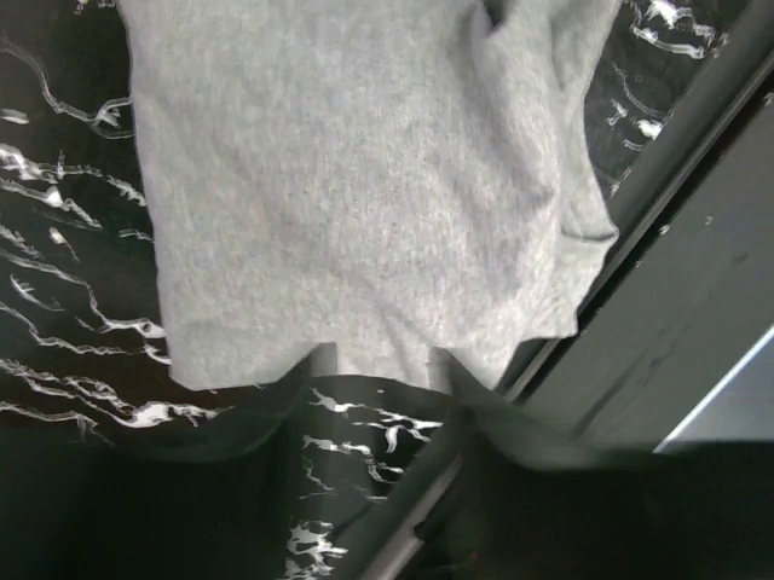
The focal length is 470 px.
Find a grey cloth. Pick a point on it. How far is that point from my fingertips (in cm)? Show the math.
Where the fingertips would meet: at (382, 355), depth ≈ 14.9 cm
Grey cloth: at (369, 178), depth ≈ 21.4 cm
Forward = object depth - fingertip depth = 21.4 - 14.9 = 6.5 cm
Right of the fingertips ≈ -0.7 cm
Down from the fingertips ≈ -7.2 cm
Straight-line distance = sqrt(forward^2 + right^2 + down^2) = sqrt(6.5^2 + (-0.7)^2 + (-7.2)^2) = 9.7 cm
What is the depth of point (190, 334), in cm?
25.1
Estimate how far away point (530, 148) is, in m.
0.196
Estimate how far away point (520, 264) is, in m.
0.222
